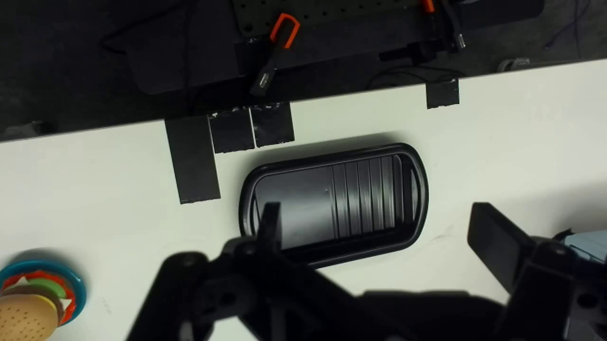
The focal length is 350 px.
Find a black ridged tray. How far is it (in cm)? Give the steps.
Location: (332, 208)
Endpoints: (239, 224), (428, 194)
Size in the image = √((428 - 239)² + (224 - 194)²) = 191 px
Real size ≈ 26.3 cm
Depth = focal length × real size / size in the image = 350 × 26.3 / 191 = 48.2 cm
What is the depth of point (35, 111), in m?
1.057
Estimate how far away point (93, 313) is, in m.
0.449
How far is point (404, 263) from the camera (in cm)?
53.1
